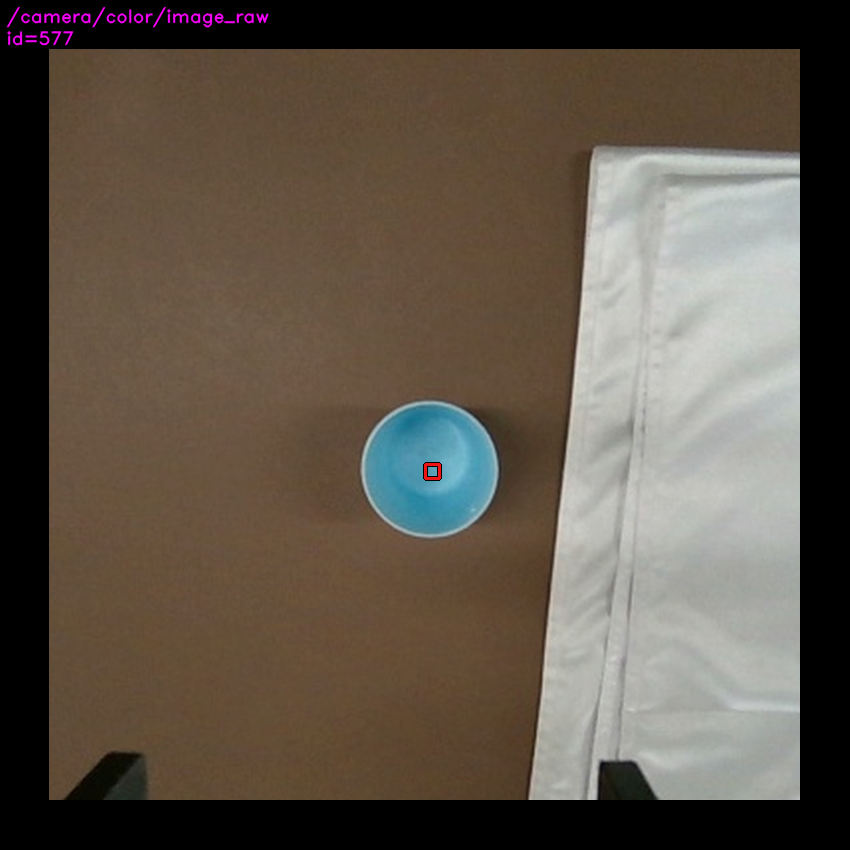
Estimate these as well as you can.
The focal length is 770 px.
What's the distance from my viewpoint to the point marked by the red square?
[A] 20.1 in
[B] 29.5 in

A

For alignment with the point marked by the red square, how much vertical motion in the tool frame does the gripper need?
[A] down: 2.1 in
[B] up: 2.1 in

B

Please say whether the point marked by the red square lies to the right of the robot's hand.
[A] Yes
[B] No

A

